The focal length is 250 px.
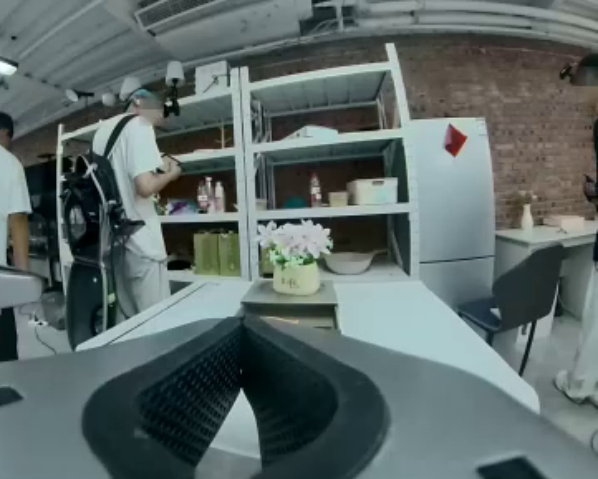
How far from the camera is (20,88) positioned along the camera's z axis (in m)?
1.671

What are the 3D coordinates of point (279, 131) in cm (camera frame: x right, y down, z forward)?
(-14.7, -91.8, 201.7)

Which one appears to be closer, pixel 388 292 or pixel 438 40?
pixel 388 292

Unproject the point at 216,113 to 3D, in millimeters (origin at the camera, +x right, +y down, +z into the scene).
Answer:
(-646, -1015, 1774)

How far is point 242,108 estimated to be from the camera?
1426mm

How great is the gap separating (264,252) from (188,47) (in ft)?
6.269

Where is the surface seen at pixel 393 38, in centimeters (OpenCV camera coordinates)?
(95.0, -173.6, 182.9)

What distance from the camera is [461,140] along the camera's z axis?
1361 millimetres

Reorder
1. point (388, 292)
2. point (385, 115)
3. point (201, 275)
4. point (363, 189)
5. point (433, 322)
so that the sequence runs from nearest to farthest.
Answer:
point (433, 322) → point (388, 292) → point (363, 189) → point (201, 275) → point (385, 115)

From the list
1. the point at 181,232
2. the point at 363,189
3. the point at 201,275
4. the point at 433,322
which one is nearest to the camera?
the point at 433,322

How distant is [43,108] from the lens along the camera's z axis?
2.221m

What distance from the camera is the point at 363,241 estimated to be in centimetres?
208.1

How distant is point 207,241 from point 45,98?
3.700 meters

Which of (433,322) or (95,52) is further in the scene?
(95,52)

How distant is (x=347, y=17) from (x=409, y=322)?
2.332 m

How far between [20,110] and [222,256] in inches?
175.91

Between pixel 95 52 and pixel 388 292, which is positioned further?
pixel 95 52

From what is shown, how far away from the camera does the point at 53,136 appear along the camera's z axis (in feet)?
7.528

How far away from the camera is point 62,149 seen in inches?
69.37

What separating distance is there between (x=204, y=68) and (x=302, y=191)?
4.075 feet

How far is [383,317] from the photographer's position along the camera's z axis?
62.2cm

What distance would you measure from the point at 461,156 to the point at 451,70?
3.670 ft

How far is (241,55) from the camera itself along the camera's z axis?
1857 millimetres
